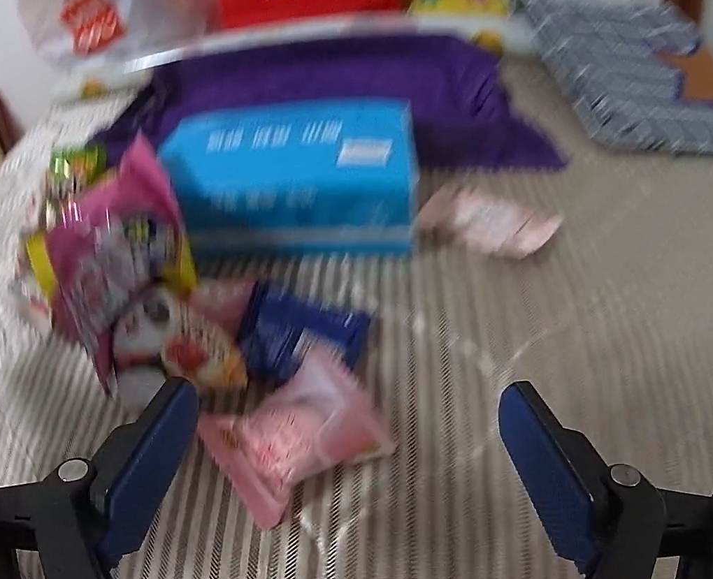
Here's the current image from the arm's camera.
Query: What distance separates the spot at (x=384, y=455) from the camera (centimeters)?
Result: 17.2 centimeters
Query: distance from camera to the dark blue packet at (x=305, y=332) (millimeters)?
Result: 197 millimeters
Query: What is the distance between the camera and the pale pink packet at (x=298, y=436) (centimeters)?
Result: 15.8 centimeters
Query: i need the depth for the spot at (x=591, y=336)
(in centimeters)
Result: 19.9 centimeters
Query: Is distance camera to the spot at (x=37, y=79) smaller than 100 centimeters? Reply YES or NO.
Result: YES
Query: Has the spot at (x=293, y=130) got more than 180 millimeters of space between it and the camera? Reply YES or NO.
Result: YES
